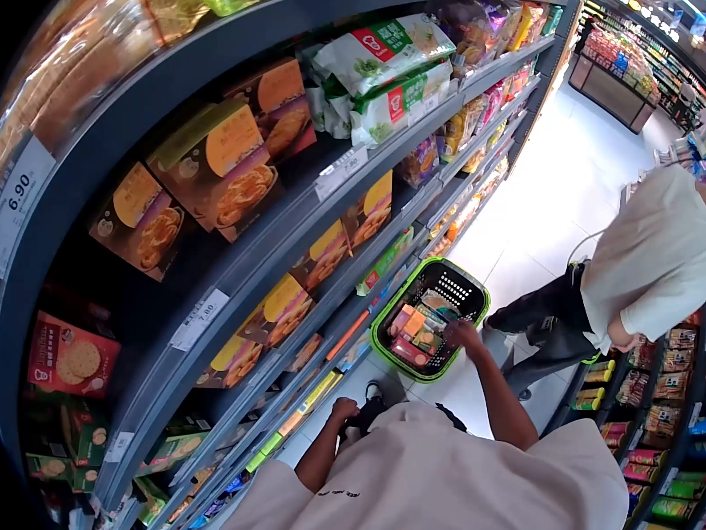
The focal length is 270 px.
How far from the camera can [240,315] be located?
1.097 ft

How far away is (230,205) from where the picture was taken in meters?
0.313

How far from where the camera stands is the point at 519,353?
1397 millimetres

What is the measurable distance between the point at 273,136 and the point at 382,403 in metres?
1.416

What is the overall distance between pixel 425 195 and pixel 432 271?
64.2 cm

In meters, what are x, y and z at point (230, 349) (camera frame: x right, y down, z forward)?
(-0.222, 0.148, 0.439)

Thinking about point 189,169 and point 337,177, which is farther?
point 337,177

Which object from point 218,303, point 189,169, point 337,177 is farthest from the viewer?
point 337,177

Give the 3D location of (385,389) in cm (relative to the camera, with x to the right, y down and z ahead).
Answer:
(17.3, 70.1, 142.8)

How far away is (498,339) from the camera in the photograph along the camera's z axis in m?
1.459

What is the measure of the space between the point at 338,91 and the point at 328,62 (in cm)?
7.3

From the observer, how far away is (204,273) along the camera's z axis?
35.3 centimetres

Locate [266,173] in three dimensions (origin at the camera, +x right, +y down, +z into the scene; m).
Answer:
(-0.113, -0.117, 0.328)

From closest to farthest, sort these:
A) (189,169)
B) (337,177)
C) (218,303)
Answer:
(189,169) → (218,303) → (337,177)

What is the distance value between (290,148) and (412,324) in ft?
3.785

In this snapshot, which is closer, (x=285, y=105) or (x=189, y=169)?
(x=189, y=169)

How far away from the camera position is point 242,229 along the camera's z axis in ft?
1.158

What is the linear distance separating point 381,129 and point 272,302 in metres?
0.327

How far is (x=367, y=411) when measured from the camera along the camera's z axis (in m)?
1.285

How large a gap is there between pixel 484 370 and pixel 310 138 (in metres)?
0.570

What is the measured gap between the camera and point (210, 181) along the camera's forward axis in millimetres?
264

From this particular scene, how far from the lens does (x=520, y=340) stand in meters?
1.411
